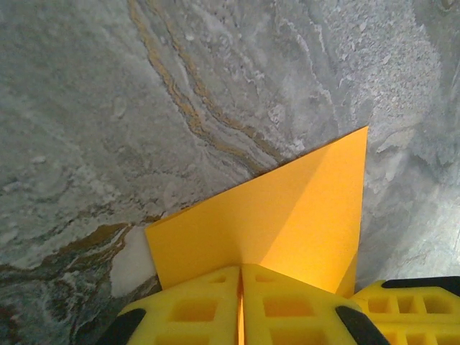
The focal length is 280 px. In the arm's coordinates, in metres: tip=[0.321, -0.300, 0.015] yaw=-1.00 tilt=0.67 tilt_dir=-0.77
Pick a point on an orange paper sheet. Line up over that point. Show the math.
Orange paper sheet: at (290, 221)
Spot straight below the gripper: (236, 278)
Error right in the picture ≈ 0.024 m
Error up in the picture ≈ 0.014 m
Picture right, in the arm's axes = (cos(yaw), sin(yaw)) = (cos(-1.00), sin(-1.00)) = (0.540, -0.841)
Picture up, in the arm's axes = (-sin(yaw), cos(yaw)) = (0.841, 0.540)
Move = error right · picture right + error up · picture up = 0.024 · (0.540, -0.841) + 0.014 · (0.841, 0.540) = (0.025, -0.013) m
New position = tip + move = (0.321, -0.300) + (0.025, -0.013) = (0.346, -0.313) m
Distance to move = √(0.025² + (-0.013)²) = 0.028 m
Lined up already (within 0.02 m)? 0.028 ≥ 0.02, so no
